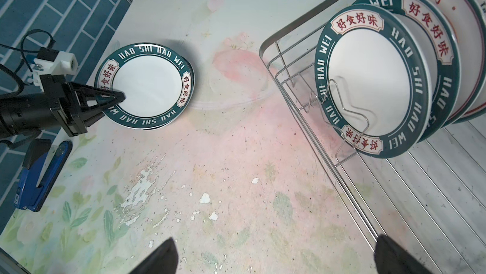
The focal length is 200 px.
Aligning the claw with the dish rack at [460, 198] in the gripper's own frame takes 27 cm to the right and 12 cm down.
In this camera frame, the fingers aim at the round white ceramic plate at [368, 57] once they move up.
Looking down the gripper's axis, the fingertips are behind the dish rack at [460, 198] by 15 cm.
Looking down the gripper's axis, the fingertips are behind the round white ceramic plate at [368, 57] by 20 cm.
